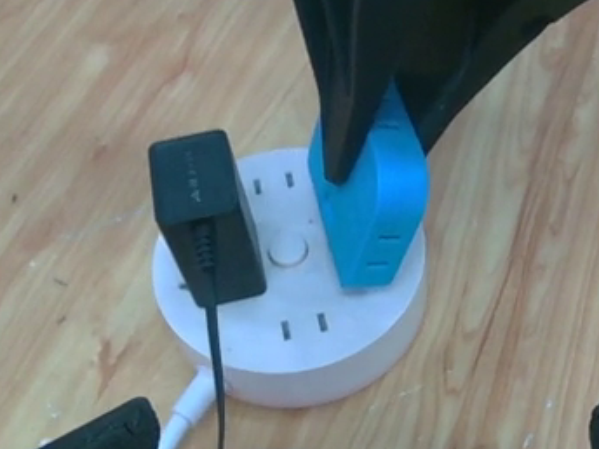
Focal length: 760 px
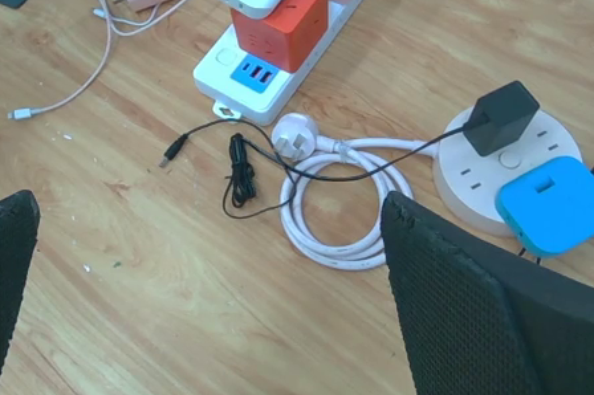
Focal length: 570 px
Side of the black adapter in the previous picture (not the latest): left.
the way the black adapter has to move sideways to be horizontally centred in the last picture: left.
